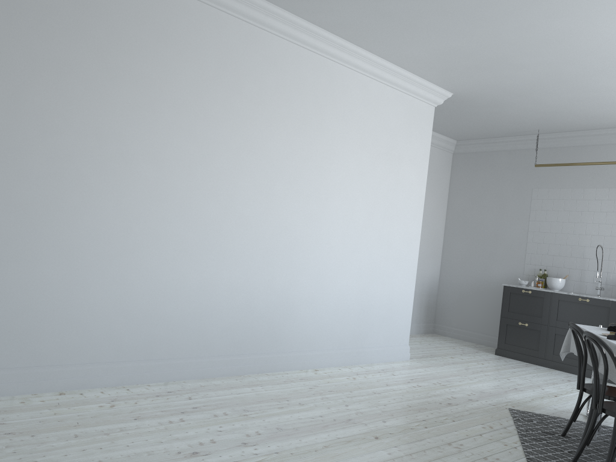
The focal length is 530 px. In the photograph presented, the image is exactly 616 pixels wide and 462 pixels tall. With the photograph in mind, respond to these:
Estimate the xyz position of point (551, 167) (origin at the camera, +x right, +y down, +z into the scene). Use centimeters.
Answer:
(367, -96, 804)

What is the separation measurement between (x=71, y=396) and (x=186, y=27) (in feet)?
9.73

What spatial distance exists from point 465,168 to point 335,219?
172 inches

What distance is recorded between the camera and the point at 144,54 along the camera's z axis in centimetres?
414

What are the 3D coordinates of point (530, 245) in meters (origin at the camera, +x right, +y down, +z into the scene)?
(3.40, 0.23, 8.15)

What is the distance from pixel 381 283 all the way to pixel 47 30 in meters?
4.15

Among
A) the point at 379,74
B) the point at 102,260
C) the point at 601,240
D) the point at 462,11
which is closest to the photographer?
the point at 102,260

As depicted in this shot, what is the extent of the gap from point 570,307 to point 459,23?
4.26 meters

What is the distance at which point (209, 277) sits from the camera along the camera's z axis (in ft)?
15.2

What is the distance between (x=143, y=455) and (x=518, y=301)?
6.07 m

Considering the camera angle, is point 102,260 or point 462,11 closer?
point 102,260

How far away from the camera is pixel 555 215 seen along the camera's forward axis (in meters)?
7.92

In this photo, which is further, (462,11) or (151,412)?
(462,11)

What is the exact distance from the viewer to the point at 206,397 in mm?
4098

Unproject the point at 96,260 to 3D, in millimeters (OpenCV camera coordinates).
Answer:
(-1577, 218, 3978)

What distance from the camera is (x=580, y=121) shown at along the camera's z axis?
7215 mm

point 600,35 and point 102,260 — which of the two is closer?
point 102,260

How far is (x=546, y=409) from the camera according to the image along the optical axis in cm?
492

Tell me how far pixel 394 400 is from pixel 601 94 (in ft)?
13.9

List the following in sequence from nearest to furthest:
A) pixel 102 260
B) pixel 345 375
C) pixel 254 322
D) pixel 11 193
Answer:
pixel 11 193 < pixel 102 260 < pixel 254 322 < pixel 345 375

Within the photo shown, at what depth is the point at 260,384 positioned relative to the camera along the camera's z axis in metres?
4.66

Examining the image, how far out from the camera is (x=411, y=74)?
20.0 feet

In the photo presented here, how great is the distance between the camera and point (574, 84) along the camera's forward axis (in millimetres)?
5849
